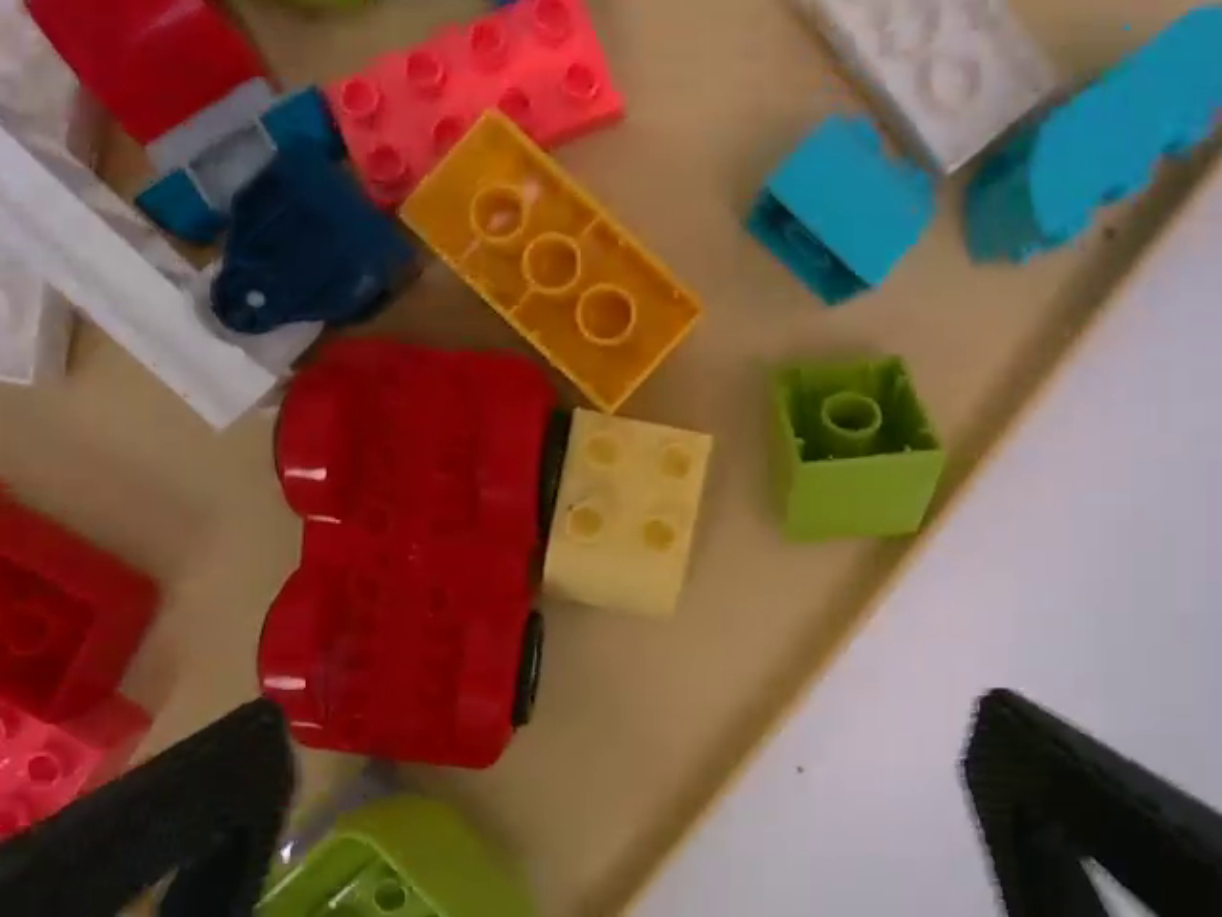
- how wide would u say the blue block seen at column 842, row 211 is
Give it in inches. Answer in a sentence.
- In reality, the blue block seen at column 842, row 211 is 1.3 inches wide.
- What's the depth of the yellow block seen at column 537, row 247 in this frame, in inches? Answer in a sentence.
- The yellow block seen at column 537, row 247 is at a depth of 6.5 inches.
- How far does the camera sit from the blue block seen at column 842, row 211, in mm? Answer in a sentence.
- The estimated depth of the blue block seen at column 842, row 211 from the camera is 159 millimeters.
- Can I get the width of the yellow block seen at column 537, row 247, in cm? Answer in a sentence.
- The true width of the yellow block seen at column 537, row 247 is 3.2 centimeters.
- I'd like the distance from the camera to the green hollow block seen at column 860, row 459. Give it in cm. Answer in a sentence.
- The green hollow block seen at column 860, row 459 sits 15.9 centimeters from the camera.
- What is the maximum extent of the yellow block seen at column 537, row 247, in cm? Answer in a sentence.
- At its longest, the yellow block seen at column 537, row 247 measures roughly 6.5 centimeters.
